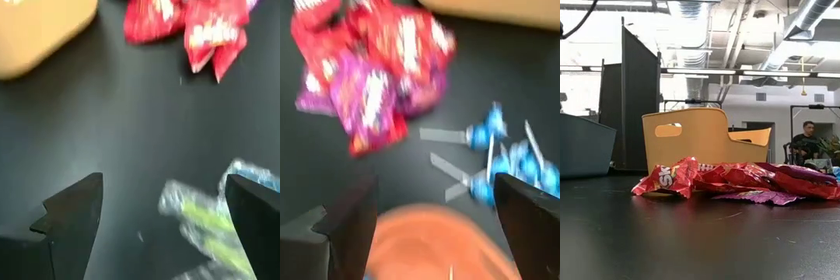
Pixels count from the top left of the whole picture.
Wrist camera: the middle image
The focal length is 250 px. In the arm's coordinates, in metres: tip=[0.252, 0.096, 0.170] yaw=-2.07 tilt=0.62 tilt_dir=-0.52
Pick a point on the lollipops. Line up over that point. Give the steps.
Lollipops: pixel (509, 158)
Where the gripper would land: (419, 199)
Gap right in the image ≈ 0.097 m
Gap up in the image ≈ 0.043 m
Image right, in the arm's axes = (cos(yaw), sin(yaw)) = (cos(-2.07), sin(-2.07)) = (-0.479, -0.878)
Image up, in the arm's axes = (-sin(yaw), cos(yaw)) = (0.878, -0.479)
Move = gap right × image right + gap up × image up = 0.097 × (-0.479, -0.878) + 0.043 × (0.878, -0.479) = (-0.009, -0.106) m
Goal = tip + move = (0.252, 0.096) + (-0.009, -0.106) = (0.243, -0.010) m
Length of the move = √((-0.009)² + (-0.106)²) = 0.106 m
Lined up to begin with (within 0.02 m)? 0.106 ≥ 0.02, so no
